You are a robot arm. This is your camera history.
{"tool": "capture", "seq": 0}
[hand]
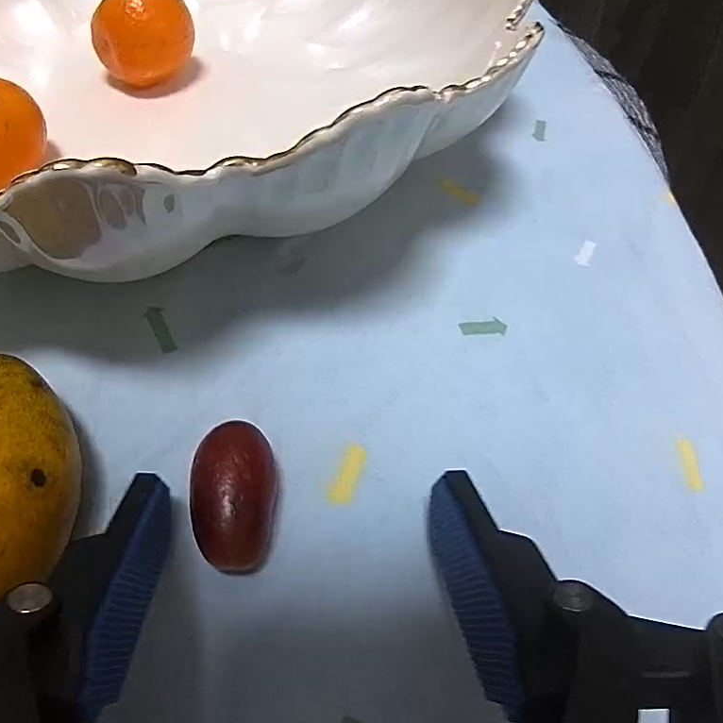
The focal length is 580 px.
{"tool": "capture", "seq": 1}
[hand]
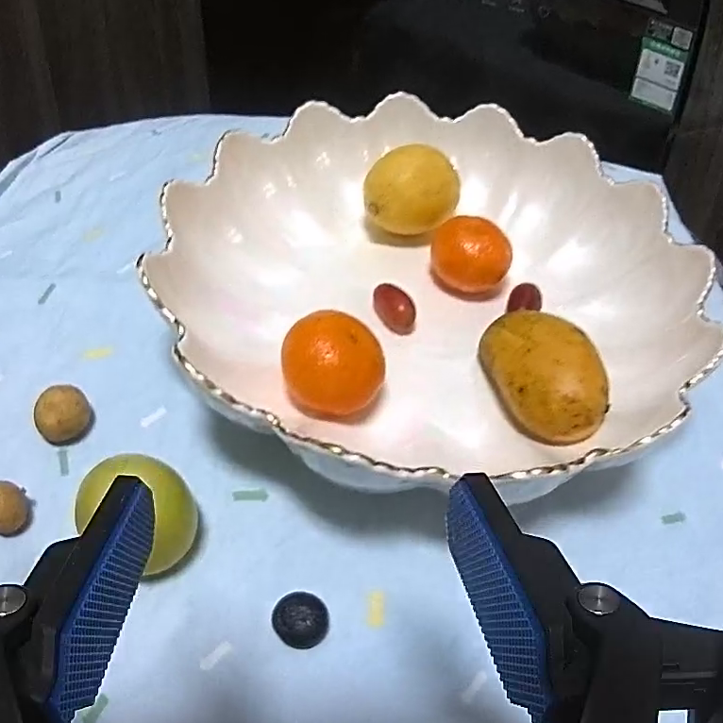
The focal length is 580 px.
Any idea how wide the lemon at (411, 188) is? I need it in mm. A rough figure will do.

57 mm

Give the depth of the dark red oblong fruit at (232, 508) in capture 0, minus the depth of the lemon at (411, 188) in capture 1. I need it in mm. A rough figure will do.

-201 mm

